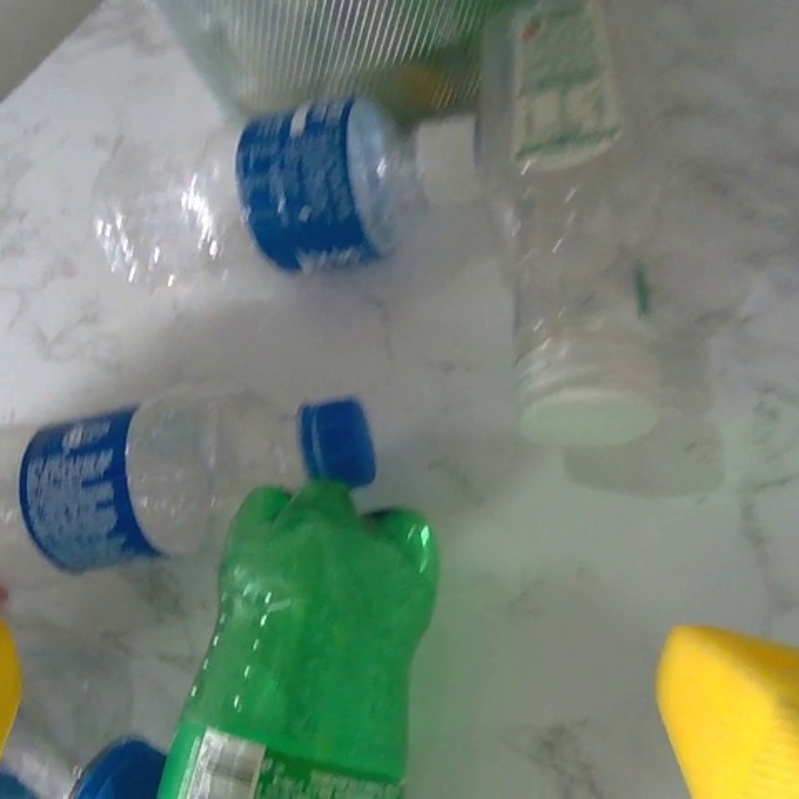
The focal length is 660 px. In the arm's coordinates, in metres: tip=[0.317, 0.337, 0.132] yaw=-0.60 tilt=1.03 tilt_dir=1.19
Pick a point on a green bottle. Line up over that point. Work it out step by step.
Green bottle: pixel (302, 666)
Spot straight below the gripper: (483, 735)
Error right in the image ≈ -0.033 m
Error up in the image ≈ 0.010 m
Image right, in the arm's axes = (cos(yaw), sin(yaw)) = (cos(-0.60), sin(-0.60)) = (0.825, -0.565)
Image up, in the arm's axes = (-sin(yaw), cos(yaw)) = (0.565, 0.825)
Move = error right × image right + error up × image up = -0.033 × (0.825, -0.565) + 0.010 × (0.565, 0.825) = (-0.022, 0.027) m
New position = tip + move = (0.317, 0.337) + (-0.022, 0.027) = (0.295, 0.364) m
Distance to move = √((-0.022)² + 0.027²) = 0.035 m
Lined up before the move (within 0.02 m)? 0.035 ≥ 0.02, so no
